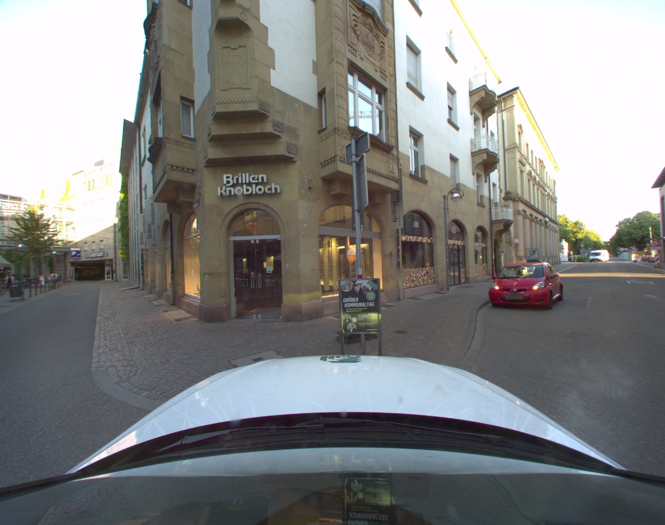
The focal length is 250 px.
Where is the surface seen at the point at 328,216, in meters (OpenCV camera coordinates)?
(-0.35, -1.82, 10.31)

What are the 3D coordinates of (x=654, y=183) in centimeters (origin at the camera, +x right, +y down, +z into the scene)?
(4637, -1122, 3641)

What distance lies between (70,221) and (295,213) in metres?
53.0

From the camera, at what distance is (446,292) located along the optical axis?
11.7 meters

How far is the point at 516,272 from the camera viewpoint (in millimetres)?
9453

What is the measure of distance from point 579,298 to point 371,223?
26.6 ft

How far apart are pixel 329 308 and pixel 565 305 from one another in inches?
298

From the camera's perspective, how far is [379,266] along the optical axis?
952 cm

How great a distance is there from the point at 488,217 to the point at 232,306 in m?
17.6

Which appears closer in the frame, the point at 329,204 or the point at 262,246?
the point at 329,204

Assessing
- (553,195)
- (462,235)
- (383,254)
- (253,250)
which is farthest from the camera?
(553,195)

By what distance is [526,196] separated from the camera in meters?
26.4

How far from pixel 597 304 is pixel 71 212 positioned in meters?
62.6

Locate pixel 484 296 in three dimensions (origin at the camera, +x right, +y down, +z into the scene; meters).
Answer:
(5.98, 1.43, 10.10)

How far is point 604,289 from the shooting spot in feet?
36.9

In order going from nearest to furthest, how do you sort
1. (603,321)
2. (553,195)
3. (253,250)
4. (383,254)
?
1. (603,321)
2. (383,254)
3. (253,250)
4. (553,195)

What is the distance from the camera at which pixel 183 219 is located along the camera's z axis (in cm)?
902

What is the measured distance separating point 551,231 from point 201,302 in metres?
49.1

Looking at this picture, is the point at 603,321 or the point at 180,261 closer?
the point at 603,321

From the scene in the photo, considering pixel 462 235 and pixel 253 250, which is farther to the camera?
pixel 253 250

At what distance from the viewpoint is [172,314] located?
8.16 m

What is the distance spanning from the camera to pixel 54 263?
43494 mm

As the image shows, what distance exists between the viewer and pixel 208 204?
671 centimetres
